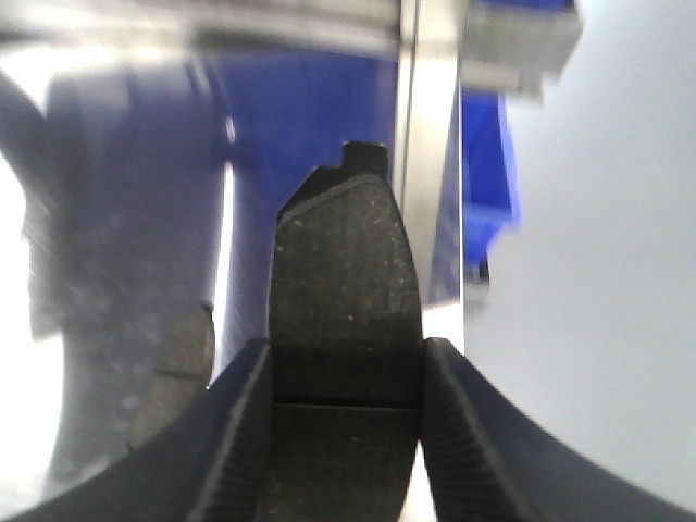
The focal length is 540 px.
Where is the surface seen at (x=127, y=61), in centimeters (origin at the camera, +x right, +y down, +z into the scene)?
(-22.6, -19.0, 55.7)

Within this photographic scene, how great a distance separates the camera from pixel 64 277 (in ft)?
1.319

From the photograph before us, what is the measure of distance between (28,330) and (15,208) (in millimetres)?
121

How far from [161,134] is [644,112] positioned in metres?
1.747

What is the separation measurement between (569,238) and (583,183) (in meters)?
0.268

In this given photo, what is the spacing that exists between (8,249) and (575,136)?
5.466 feet

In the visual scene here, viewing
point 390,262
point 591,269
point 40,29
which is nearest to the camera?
point 390,262

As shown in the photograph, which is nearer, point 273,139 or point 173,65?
point 273,139

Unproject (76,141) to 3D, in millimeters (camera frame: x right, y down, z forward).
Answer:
(-244, -93, 488)

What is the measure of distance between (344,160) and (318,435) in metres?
0.062

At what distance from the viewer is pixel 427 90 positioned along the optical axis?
516 millimetres

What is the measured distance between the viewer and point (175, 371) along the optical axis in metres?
0.342

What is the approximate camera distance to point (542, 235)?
1.408m

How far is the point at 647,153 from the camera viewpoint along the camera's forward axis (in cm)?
167.1

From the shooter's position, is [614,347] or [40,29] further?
[614,347]

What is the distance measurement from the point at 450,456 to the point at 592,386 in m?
1.251

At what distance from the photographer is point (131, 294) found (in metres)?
0.391

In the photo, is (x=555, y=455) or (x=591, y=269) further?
(x=591, y=269)

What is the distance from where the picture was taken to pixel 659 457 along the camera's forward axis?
1.102m

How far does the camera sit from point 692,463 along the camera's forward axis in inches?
42.82

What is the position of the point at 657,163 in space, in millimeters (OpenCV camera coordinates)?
(947, -249, 1649)

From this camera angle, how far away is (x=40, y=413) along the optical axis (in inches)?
13.55

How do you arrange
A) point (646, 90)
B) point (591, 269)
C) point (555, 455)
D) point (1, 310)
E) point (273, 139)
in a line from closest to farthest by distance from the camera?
point (555, 455) < point (1, 310) < point (273, 139) < point (591, 269) < point (646, 90)
